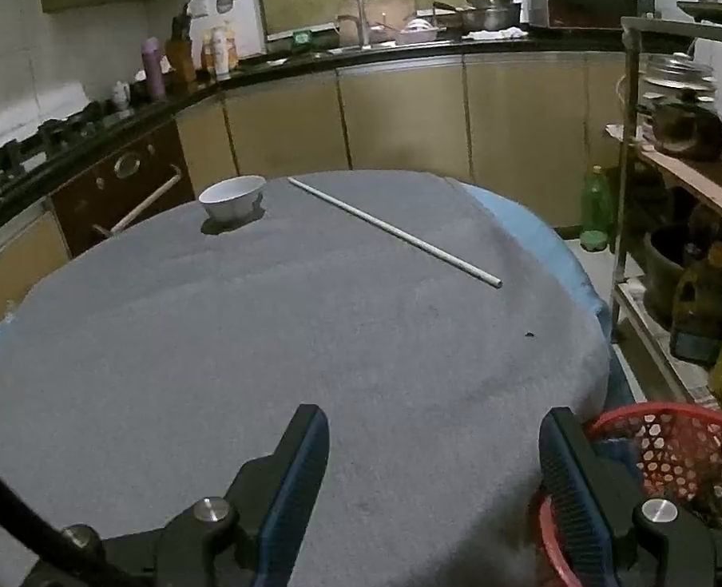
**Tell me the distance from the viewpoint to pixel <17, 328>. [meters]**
0.632 m

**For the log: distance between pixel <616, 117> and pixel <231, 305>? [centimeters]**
152.1 cm

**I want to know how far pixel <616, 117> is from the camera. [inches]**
58.3 in

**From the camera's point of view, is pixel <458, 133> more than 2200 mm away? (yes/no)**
no

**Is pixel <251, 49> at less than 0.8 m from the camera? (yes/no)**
no

